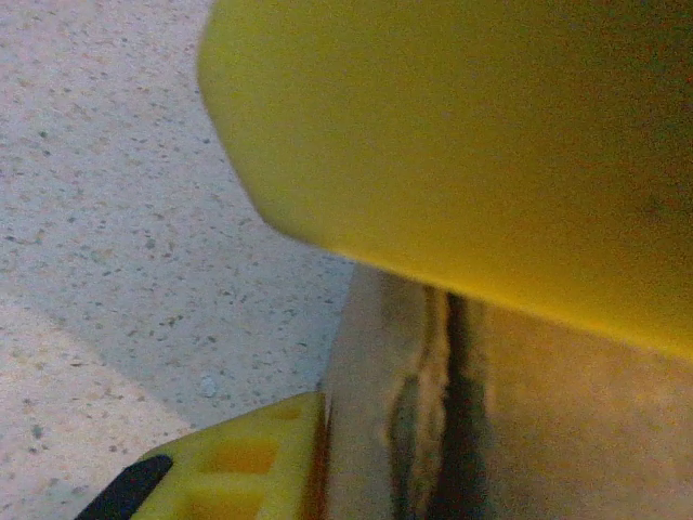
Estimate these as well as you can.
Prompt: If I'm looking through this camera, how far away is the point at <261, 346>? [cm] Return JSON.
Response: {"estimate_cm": 18.3}

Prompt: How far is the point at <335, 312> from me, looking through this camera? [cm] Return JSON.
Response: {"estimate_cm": 19.3}

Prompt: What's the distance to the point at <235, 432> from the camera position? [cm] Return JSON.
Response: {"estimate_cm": 7.1}

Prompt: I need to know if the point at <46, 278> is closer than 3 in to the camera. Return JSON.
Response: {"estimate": false}

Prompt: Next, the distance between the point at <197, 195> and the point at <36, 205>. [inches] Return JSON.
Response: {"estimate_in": 2.9}

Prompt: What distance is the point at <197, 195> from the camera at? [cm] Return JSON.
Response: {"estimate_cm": 20.7}

